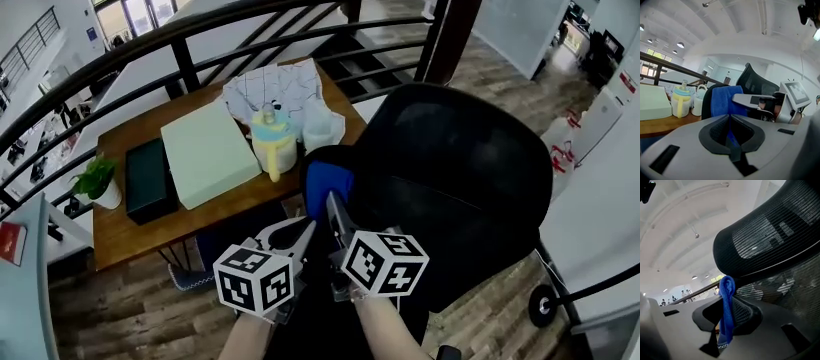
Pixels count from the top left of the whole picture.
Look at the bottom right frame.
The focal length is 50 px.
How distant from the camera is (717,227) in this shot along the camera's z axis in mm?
2544

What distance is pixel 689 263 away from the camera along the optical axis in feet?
13.263

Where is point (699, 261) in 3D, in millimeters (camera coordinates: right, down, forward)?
(-2858, -801, 4485)

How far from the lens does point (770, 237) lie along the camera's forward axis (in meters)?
0.072

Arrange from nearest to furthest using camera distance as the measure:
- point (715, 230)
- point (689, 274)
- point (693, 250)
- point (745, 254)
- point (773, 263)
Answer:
point (773, 263) < point (745, 254) < point (715, 230) < point (693, 250) < point (689, 274)

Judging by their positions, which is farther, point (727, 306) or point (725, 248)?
point (725, 248)

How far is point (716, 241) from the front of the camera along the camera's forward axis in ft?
0.359

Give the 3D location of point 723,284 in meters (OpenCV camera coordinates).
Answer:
(-0.013, 0.028, 0.103)

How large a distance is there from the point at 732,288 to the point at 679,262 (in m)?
5.118

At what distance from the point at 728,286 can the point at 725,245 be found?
85mm

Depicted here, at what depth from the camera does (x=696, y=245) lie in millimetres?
2920

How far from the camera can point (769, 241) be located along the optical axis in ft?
0.240

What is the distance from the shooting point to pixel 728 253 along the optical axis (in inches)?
4.16

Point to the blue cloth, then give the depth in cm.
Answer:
(727,301), 9.0 cm

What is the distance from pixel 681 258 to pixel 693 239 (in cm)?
184.3

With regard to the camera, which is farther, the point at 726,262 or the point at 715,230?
the point at 715,230

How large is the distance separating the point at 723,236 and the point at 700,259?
16.633 ft

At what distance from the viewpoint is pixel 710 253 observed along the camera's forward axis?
4.426m
